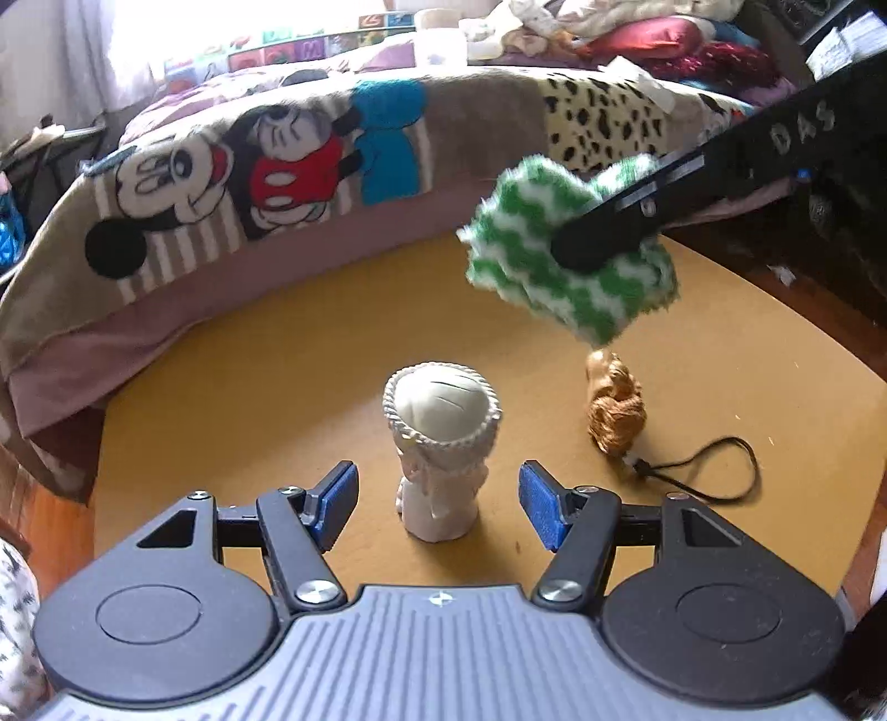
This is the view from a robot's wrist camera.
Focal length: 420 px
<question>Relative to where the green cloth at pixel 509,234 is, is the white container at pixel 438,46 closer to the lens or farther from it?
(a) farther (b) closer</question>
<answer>a</answer>
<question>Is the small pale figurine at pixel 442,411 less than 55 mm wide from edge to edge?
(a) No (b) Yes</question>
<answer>b</answer>
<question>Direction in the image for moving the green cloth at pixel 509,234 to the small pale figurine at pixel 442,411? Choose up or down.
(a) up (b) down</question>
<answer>b</answer>
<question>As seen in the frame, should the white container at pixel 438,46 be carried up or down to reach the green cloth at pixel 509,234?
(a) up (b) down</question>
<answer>b</answer>
